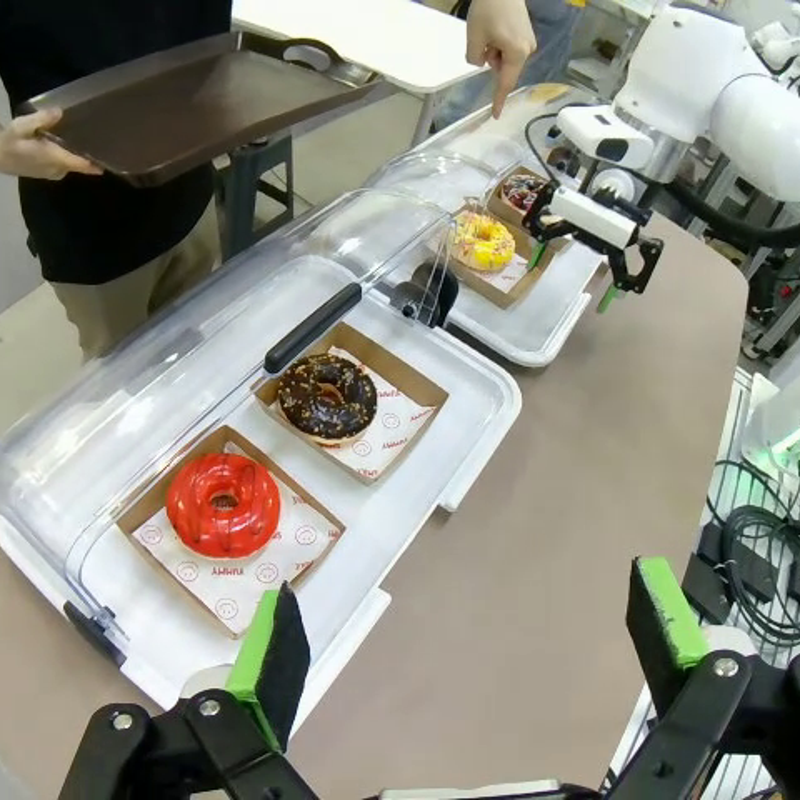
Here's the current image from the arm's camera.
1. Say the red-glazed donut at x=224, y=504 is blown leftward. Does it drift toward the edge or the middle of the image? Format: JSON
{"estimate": "the edge"}
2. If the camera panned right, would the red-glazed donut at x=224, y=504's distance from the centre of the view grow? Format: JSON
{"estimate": "yes"}
